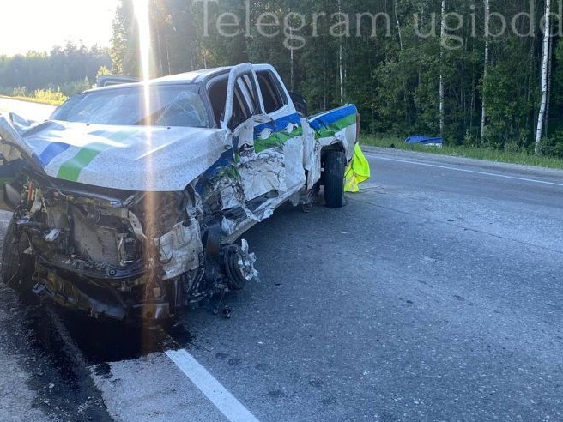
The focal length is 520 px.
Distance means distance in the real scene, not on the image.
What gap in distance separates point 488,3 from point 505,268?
1606 cm

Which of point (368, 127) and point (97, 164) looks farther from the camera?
point (368, 127)

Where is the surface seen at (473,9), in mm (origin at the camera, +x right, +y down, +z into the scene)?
(6857, -7222, 18535)

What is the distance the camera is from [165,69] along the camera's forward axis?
141 ft

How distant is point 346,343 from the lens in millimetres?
3766

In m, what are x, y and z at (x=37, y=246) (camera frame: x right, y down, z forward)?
(-1.91, 0.28, 3.97)

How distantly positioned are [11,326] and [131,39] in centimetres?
4385

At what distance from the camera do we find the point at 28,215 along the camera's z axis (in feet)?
13.6

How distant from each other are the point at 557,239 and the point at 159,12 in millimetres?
39463

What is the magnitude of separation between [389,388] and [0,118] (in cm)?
379

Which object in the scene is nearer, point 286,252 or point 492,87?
point 286,252

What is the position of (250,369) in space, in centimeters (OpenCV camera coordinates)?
(-21, 102, 342)

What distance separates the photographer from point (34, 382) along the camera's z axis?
319 centimetres

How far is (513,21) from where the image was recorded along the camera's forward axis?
1866cm

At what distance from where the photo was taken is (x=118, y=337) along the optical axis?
3842 mm

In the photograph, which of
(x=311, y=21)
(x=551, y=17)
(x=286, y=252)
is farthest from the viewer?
(x=311, y=21)

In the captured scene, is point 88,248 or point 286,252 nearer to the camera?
point 88,248

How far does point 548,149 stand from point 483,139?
2177 mm

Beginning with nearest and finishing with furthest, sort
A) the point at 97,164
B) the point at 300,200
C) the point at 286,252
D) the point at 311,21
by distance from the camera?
the point at 97,164 < the point at 286,252 < the point at 300,200 < the point at 311,21

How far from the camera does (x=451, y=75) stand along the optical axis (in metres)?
19.6

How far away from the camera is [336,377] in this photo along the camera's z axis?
3.34 meters

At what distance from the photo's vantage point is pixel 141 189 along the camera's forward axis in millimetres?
3537

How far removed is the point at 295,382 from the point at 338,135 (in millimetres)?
4820
